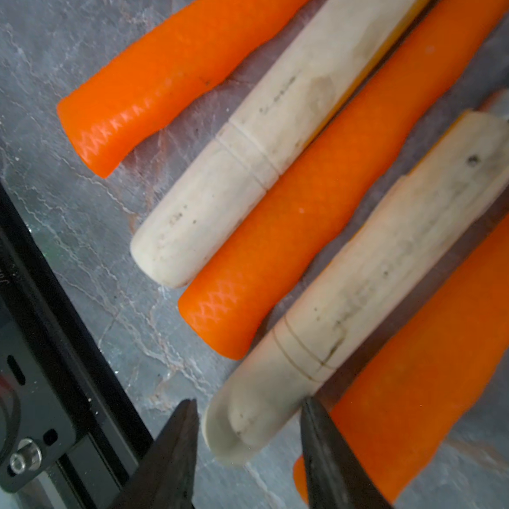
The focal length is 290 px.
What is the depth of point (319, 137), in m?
0.093
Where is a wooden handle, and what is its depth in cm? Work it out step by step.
Location: (432, 204)
Edges: (208, 445), (508, 124)
Size in pixels = sqrt((508 - 208)^2 + (445 - 124)^2) = 439 px
True size: about 12.6 cm
Distance from the camera = focal length * true size / size in pixels = 290 * 12.6 / 439 = 8.3 cm
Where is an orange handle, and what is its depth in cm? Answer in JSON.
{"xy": [180, 60], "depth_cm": 10.1}
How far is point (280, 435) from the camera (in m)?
0.119
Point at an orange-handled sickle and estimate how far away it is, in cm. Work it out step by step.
Location: (307, 206)
Edges: (322, 133), (378, 177)
Size in pixels = sqrt((378 - 322)^2 + (177 - 133)^2) = 71 px
True size: about 2.2 cm
Distance from the camera = focal length * true size / size in pixels = 290 * 2.2 / 71 = 9.0 cm
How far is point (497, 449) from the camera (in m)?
0.096
